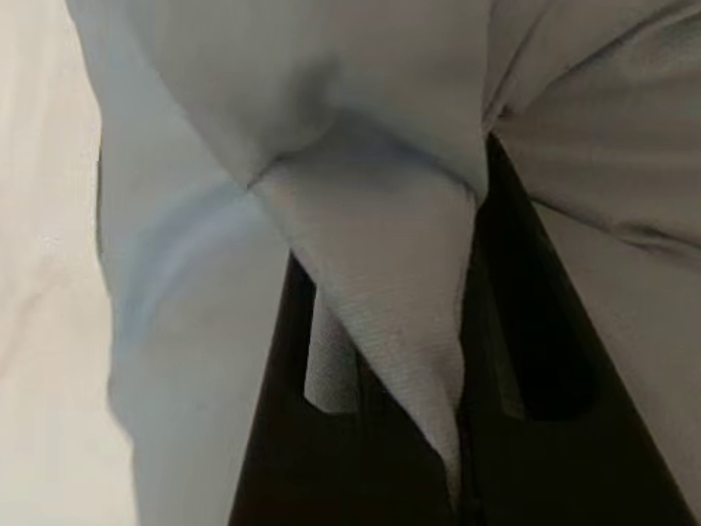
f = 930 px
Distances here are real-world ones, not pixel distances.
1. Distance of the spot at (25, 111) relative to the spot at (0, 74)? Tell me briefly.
About 2.9 centimetres.
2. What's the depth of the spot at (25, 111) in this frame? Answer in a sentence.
I'd estimate 53.6 centimetres.
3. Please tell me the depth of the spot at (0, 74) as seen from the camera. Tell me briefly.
53.9 centimetres from the camera.
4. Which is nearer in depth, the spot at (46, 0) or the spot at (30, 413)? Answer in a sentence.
The spot at (46, 0) is in front.
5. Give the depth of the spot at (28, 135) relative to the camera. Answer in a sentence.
I'd say 53.9 centimetres.
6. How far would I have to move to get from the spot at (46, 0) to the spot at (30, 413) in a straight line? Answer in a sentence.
That's roughly 26.1 centimetres.
